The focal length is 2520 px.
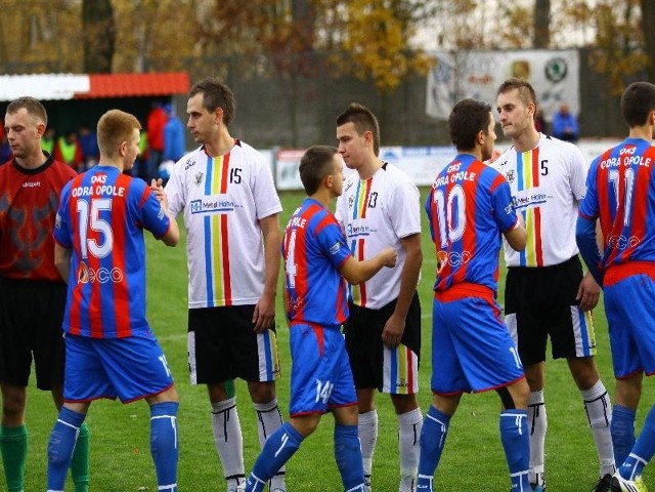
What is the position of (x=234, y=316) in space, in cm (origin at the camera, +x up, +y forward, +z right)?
(-38, 1373, -51)

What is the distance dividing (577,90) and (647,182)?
200 feet

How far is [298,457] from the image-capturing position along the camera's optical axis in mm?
16187

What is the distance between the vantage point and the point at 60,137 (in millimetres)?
62062

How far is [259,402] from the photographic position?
1391 cm

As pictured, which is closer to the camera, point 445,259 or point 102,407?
point 445,259

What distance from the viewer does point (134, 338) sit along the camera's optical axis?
12445mm

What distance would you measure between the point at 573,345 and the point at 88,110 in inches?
1985

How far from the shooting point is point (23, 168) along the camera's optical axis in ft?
44.6

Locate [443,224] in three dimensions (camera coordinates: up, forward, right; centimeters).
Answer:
(11, 1296, 60)

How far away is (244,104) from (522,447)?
61177 mm

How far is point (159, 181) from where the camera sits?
510 inches

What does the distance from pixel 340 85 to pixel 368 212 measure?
2432 inches

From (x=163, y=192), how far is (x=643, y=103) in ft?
8.51

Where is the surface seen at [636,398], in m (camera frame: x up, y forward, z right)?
(-0.81, 13.48, 1.65)

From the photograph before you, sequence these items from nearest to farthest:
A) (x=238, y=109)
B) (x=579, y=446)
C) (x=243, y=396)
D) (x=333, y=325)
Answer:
(x=333, y=325), (x=579, y=446), (x=243, y=396), (x=238, y=109)

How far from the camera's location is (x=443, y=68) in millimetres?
74250

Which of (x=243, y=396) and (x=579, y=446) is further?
(x=243, y=396)

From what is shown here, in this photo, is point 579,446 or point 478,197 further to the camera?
point 579,446

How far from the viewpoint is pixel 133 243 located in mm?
12484

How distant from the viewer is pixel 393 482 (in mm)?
14969

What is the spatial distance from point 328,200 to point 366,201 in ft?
3.18

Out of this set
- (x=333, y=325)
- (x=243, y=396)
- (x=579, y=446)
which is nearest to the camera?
(x=333, y=325)
